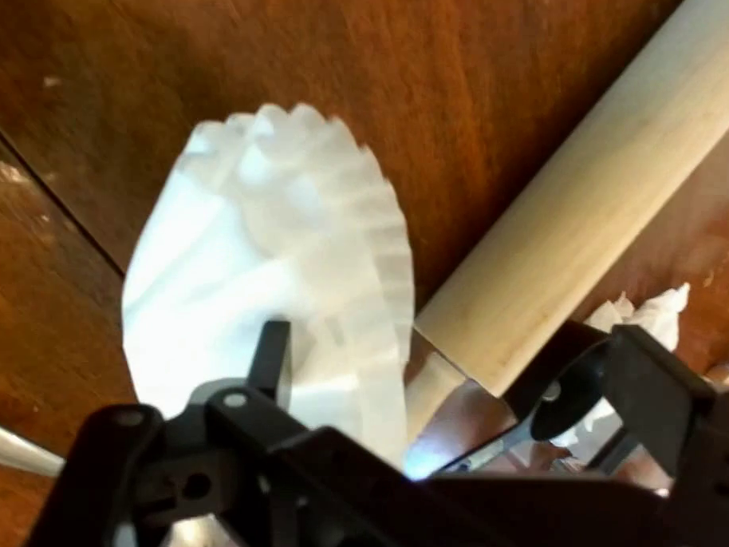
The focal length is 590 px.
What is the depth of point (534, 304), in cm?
27.7
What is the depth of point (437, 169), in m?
0.27
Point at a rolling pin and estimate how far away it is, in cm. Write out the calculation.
Location: (618, 197)
Edges: (554, 153), (642, 229)
Apparent size = √((642 − 554)² + (229 − 153)²) = 116 px
True size ≈ 5.6 cm
Depth = focal length × true size / apparent size = 590 × 5.6 / 116 = 28.5 cm
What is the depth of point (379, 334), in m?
0.17
